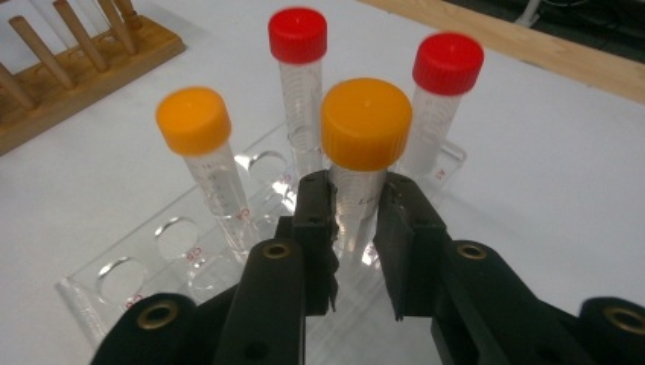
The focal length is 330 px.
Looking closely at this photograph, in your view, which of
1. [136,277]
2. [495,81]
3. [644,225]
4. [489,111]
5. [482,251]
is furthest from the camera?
[495,81]

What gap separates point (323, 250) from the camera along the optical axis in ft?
0.248

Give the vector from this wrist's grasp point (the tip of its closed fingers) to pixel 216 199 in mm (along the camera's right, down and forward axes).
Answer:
(-48, 0, 12)

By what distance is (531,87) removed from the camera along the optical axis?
0.926 feet

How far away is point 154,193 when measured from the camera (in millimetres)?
226

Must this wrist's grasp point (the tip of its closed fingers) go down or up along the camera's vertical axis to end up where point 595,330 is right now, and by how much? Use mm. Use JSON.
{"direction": "down", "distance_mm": 18}

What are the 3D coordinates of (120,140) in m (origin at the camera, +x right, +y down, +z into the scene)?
(-0.156, -0.032, 0.256)

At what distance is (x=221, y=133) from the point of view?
101mm

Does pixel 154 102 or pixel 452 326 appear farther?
pixel 154 102

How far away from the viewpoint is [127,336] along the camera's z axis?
0.052 metres

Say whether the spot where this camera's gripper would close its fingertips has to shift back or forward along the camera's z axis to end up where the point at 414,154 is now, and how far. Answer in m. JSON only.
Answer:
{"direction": "forward", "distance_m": 0.026}

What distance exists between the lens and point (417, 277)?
77mm

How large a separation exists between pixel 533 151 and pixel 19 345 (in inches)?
13.32

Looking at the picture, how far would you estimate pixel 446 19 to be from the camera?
382mm

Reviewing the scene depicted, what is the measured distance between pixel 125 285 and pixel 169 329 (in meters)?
0.084

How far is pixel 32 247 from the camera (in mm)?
205

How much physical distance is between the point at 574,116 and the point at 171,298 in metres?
0.313

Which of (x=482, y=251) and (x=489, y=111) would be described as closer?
(x=482, y=251)

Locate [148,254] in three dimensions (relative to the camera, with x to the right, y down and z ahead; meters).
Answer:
(-0.067, 0.028, 0.127)

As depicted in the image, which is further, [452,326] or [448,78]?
[448,78]

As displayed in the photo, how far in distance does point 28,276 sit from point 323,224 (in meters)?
0.216

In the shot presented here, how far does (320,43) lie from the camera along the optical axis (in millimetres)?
114

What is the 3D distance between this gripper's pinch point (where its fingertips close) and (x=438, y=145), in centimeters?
4.8

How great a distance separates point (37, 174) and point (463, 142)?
314 mm

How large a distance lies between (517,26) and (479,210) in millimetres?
277

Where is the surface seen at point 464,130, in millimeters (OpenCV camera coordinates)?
(110, -40, 255)

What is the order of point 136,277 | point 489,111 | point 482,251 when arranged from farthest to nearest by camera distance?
point 489,111 > point 136,277 > point 482,251
